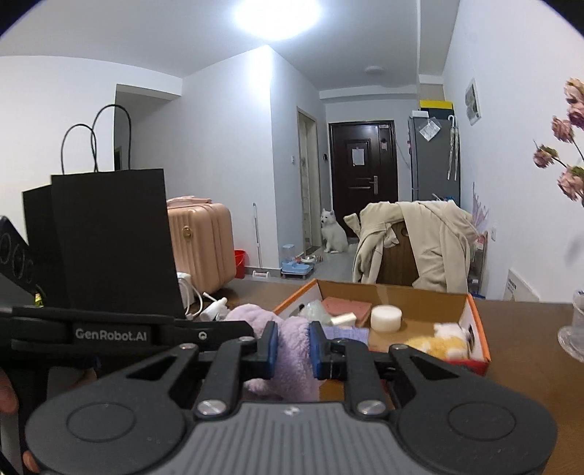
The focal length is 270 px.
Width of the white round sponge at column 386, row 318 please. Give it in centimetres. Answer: 6.1 cm.
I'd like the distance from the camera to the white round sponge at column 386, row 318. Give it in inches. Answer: 18.4 in.
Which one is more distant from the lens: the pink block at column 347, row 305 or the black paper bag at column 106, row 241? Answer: The pink block.
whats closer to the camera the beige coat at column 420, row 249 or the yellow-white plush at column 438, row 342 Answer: The yellow-white plush.
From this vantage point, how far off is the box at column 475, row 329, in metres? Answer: 0.342 m.
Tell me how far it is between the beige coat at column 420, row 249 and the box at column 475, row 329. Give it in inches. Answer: 29.6 in.
